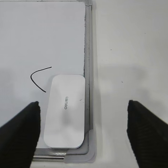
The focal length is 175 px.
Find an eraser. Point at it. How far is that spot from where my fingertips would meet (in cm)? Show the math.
Where the fingertips would meet: at (82, 112), depth ≈ 12.1 cm
Eraser: at (65, 110), depth ≈ 27.8 cm
Ahead = object depth - fingertip depth = 27.8 - 12.1 = 15.7 cm
Right of the fingertips ≈ -3.0 cm
Down from the fingertips ≈ 3.0 cm
Straight-line distance = √(ahead² + right² + down²) = √(15.7² + (-3.0)² + 3.0²) = 16.3 cm
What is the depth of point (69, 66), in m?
0.371
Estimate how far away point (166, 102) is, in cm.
33.1
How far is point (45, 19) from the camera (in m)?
0.463
